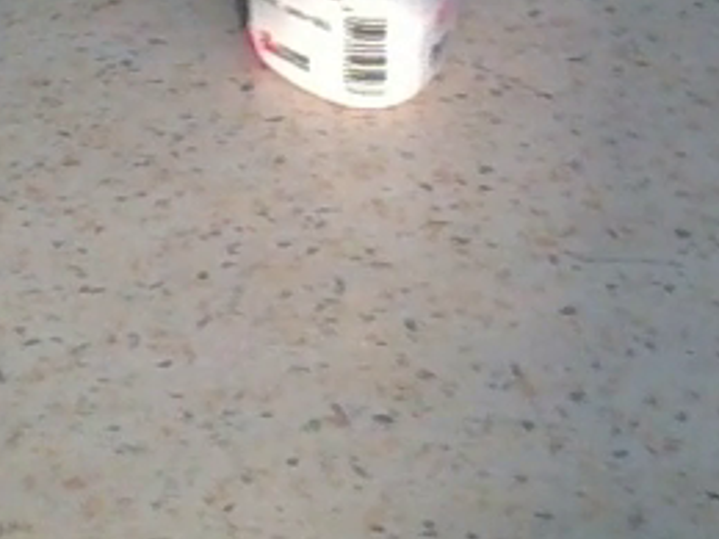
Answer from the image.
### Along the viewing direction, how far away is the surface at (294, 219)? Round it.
About 27 centimetres.

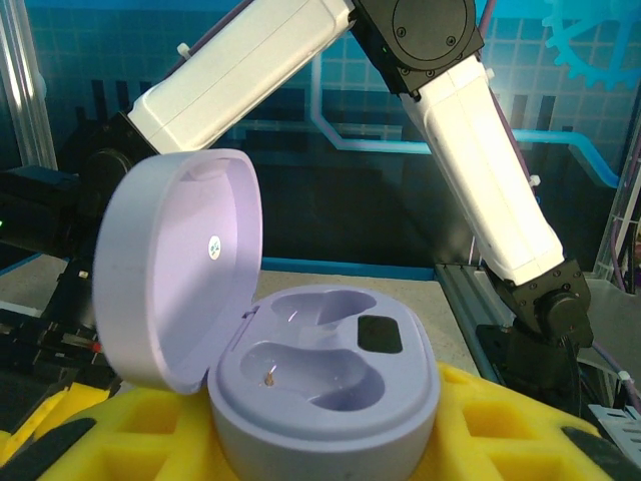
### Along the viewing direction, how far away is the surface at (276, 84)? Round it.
About 29 centimetres.

